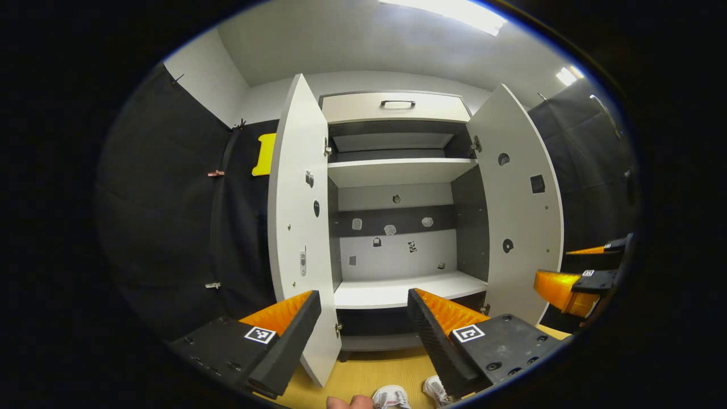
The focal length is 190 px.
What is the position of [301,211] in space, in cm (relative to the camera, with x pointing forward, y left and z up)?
(31.2, 10.9, -1.2)

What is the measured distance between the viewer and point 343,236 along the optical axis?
2.421ft

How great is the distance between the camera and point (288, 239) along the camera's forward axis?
251mm

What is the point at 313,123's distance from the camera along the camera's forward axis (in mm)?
389

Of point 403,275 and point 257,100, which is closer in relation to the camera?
point 403,275

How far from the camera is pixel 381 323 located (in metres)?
0.562

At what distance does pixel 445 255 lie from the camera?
706 millimetres

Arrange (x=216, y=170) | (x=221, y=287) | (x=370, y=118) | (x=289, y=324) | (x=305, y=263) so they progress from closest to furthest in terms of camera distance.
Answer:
(x=289, y=324) < (x=305, y=263) < (x=370, y=118) < (x=221, y=287) < (x=216, y=170)

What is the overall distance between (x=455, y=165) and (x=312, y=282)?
55.0cm

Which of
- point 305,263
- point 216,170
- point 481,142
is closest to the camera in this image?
point 305,263

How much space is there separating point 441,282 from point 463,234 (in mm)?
225

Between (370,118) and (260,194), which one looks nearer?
(370,118)

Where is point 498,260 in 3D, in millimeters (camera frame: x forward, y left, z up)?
(375, -371, -170)

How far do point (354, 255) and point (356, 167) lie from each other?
1.342 feet

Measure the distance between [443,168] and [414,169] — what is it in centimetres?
9.9

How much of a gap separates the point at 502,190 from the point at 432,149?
47.2 centimetres

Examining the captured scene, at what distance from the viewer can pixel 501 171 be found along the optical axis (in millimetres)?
367

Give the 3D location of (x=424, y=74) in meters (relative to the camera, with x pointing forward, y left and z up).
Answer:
(1.254, -0.606, 1.468)

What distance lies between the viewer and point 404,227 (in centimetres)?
73.3

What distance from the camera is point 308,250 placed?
1.073ft

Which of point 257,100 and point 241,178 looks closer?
point 241,178

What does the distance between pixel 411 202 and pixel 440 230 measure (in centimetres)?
18.9

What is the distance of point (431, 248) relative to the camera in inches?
28.15
